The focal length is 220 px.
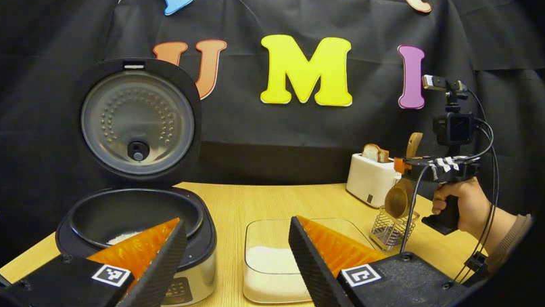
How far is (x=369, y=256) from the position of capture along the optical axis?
0.304 feet

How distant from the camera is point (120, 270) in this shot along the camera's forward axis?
6.2 cm

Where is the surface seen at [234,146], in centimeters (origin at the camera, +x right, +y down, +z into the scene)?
(-13.8, -2.7, 76.8)

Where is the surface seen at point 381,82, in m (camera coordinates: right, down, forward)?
(0.420, -0.284, 0.690)

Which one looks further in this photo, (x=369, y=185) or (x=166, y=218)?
(x=369, y=185)

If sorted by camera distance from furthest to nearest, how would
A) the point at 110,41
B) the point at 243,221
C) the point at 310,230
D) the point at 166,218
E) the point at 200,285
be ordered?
the point at 110,41 → the point at 243,221 → the point at 166,218 → the point at 200,285 → the point at 310,230

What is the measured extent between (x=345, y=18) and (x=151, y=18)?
2.777 feet

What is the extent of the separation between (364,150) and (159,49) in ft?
2.996

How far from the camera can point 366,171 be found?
635 millimetres

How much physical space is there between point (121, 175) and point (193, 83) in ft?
0.672

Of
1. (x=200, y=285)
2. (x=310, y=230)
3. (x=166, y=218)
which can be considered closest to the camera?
(x=310, y=230)

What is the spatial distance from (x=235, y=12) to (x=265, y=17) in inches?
5.09

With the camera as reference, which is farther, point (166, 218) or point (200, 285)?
point (166, 218)

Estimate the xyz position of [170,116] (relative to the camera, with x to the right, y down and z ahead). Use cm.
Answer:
(-15.6, -6.2, 29.8)

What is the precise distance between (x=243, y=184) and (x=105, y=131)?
606 millimetres

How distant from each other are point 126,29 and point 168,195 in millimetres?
921

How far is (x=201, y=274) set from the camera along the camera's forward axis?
0.614 ft

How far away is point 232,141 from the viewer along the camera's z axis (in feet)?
2.508

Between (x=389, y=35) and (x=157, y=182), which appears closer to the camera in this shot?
(x=157, y=182)

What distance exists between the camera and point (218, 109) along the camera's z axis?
743mm

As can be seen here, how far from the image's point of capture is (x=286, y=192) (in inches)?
29.10

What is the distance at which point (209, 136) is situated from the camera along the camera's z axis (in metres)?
0.757

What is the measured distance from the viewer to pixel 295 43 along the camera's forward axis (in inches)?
26.76
